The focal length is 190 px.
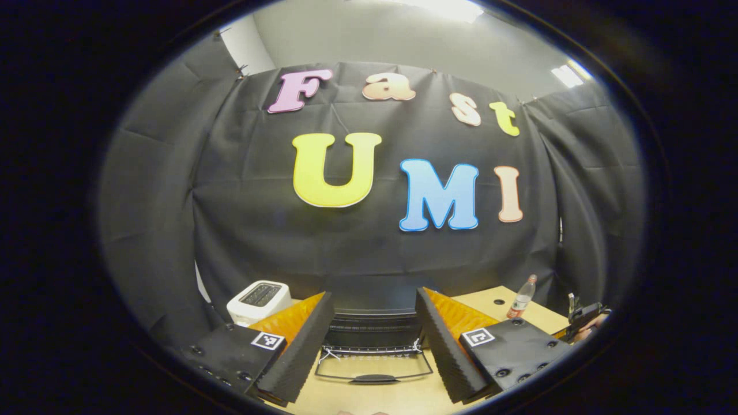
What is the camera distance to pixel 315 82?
65.8 centimetres

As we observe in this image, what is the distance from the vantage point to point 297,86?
0.651 meters

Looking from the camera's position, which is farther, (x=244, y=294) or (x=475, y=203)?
(x=475, y=203)

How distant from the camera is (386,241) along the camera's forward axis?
663 millimetres

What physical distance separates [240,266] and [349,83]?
3.475ft

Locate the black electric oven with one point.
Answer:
[373,323]

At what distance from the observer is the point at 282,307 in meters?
0.418

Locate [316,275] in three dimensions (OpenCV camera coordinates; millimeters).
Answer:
(-203, 275, 645)

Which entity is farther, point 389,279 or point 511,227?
point 511,227

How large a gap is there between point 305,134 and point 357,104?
0.870 feet

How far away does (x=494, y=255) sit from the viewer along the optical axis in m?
0.704

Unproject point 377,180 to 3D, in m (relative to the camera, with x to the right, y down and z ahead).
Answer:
(0.028, -0.129, 0.654)

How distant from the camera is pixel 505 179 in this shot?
68.6cm

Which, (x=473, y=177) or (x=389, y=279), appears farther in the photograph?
(x=473, y=177)

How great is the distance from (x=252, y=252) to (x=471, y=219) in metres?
0.915

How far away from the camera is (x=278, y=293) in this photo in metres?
0.444

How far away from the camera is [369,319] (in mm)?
336

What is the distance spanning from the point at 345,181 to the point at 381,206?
0.167 m
